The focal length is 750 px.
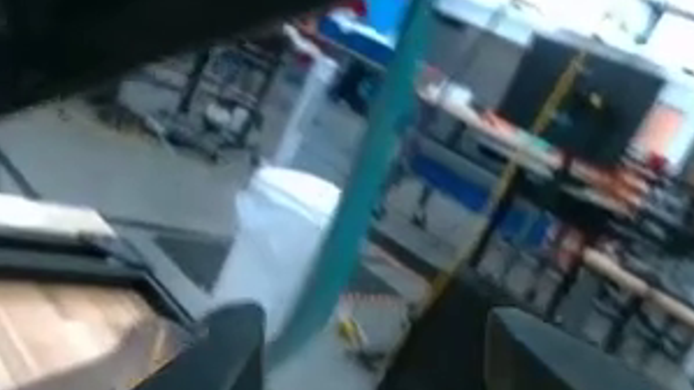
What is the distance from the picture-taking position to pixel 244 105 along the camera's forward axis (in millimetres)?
5043

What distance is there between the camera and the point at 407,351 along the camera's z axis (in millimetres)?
2542

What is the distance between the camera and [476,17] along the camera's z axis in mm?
5089

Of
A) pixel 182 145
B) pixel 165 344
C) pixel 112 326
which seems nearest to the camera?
pixel 165 344

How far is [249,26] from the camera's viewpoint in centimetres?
10.1

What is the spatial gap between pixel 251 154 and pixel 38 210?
433.2 centimetres

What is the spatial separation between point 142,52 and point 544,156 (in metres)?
3.178

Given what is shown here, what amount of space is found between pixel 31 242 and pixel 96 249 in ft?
0.218

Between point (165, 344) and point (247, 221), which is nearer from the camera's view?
point (165, 344)

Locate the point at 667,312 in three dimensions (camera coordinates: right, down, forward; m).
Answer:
(1.010, 0.372, 2.410)

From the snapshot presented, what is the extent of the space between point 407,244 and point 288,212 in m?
2.450

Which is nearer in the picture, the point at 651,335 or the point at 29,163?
the point at 651,335

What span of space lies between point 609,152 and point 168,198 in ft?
6.520

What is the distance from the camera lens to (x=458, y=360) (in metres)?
2.418

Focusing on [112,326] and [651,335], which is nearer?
[112,326]

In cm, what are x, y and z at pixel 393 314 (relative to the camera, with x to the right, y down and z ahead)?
(21.6, 57.4, 360.7)

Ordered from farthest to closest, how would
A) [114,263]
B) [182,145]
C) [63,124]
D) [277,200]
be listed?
[182,145] → [63,124] → [277,200] → [114,263]

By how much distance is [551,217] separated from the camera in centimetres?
315.0

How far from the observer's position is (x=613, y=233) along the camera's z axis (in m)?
3.002

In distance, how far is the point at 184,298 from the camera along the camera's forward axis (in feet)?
2.371

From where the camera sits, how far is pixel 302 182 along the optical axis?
2.547 metres

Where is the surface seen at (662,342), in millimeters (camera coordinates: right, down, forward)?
(1203, 565, 2909)

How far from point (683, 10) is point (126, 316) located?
4.311 m
